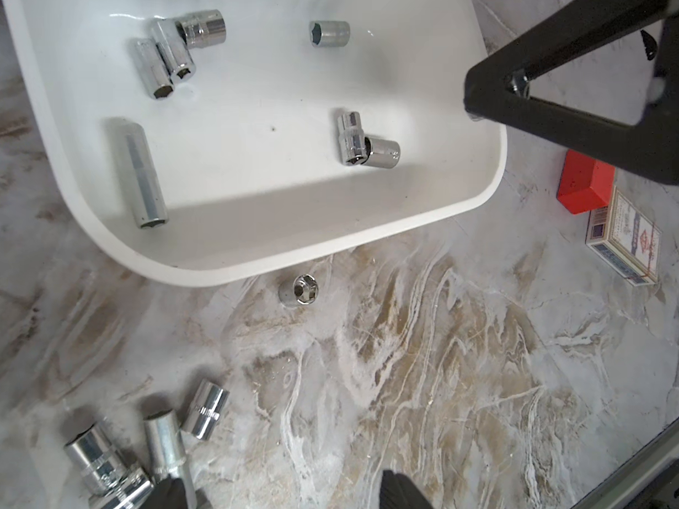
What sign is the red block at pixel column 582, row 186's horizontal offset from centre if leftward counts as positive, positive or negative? negative
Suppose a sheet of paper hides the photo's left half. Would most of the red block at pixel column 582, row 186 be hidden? no
